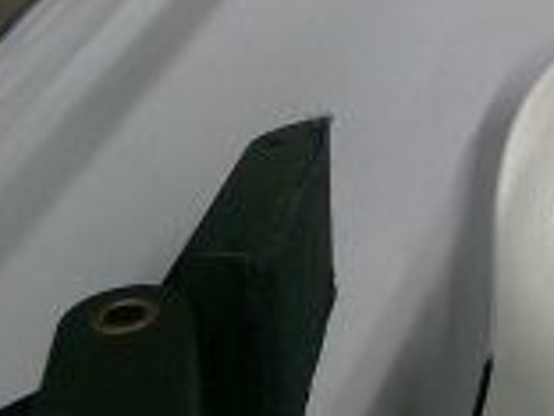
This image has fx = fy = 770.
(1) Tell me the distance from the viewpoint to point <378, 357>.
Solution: 135 millimeters
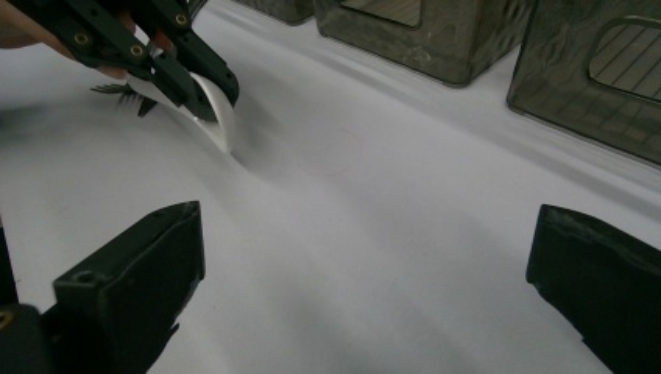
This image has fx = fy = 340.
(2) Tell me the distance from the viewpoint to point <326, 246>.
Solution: 160 millimeters
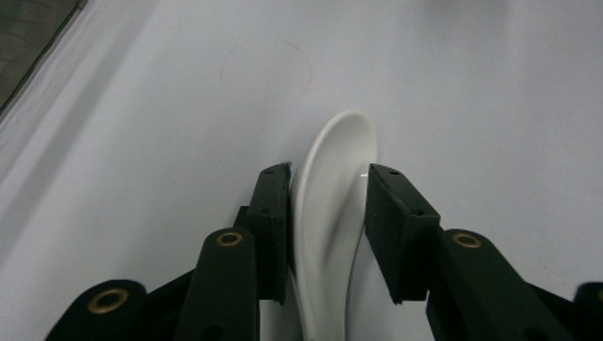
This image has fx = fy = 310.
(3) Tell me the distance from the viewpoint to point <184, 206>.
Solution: 113 millimeters
